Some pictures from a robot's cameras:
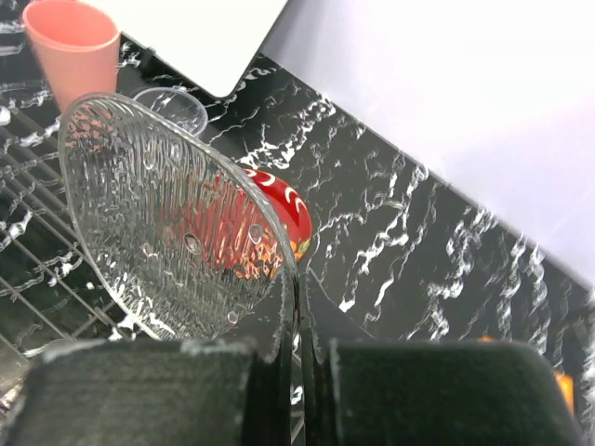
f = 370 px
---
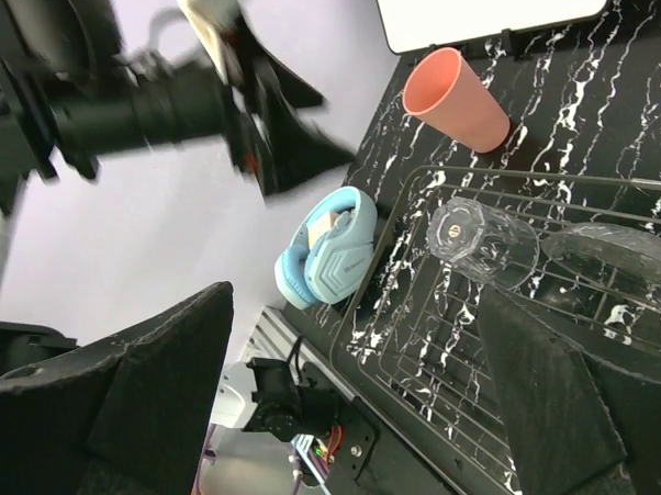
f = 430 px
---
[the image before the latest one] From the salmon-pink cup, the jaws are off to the right as seen in the photo.
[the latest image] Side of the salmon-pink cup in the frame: right.
